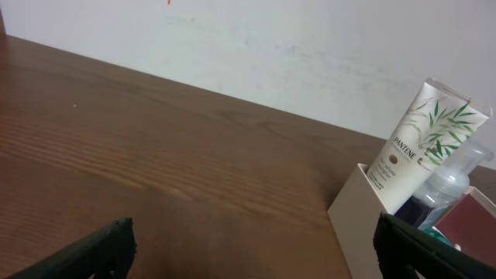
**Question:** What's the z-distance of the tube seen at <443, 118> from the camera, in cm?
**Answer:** 23.2 centimetres

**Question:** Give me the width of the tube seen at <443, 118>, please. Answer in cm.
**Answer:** 5.6 centimetres

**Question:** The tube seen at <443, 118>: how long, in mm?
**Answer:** 121 millimetres

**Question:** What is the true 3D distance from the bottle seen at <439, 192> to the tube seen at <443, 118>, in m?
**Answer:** 0.097 metres

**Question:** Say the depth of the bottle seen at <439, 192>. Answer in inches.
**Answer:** 11.0 inches

